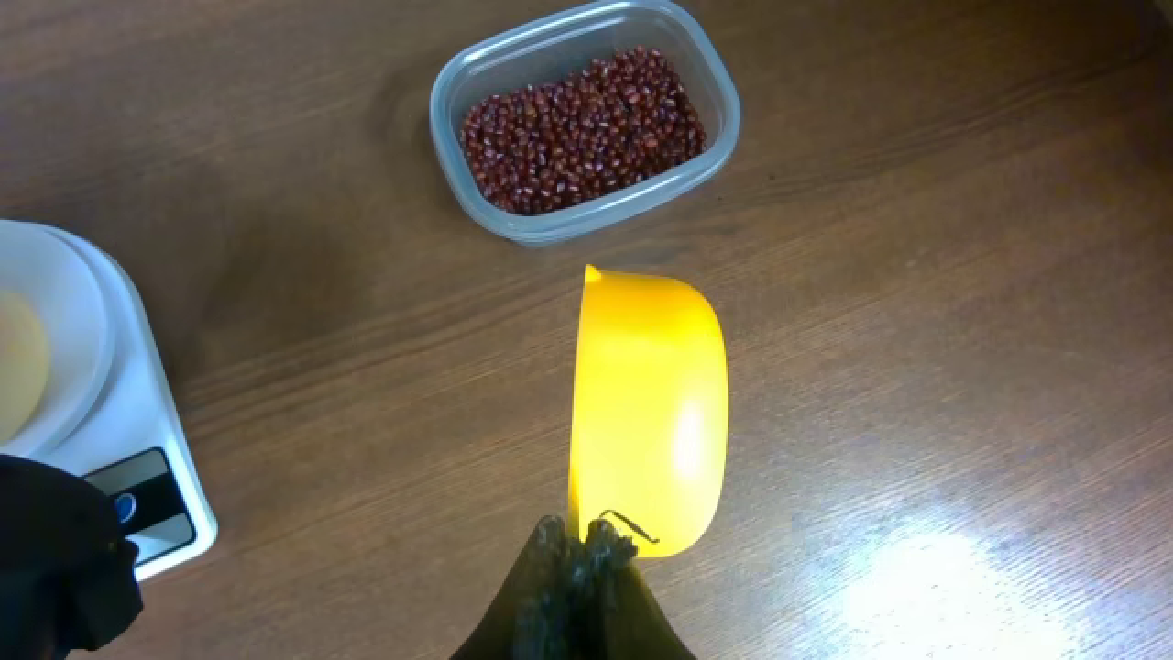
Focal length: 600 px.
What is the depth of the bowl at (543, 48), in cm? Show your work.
Physical size ≈ 16.3 cm
Opposite edges: (444, 170), (725, 68)
Size in pixels = √((725 - 444)² + (170 - 68)²) = 299 px
Distance from the camera = focal length × physical size / size in pixels = 600 × 16.3 / 299 = 32.7 cm
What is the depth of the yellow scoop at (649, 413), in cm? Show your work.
Physical size ≈ 2.6 cm
Opposite edges: (575, 409), (727, 418)
Size in pixels = √((727 - 575)² + (418 - 409)²) = 152 px
Distance from the camera = focal length × physical size / size in pixels = 600 × 2.6 / 152 = 10.3 cm
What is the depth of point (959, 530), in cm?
34.8
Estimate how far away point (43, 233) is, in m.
0.326
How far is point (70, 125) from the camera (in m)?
0.382
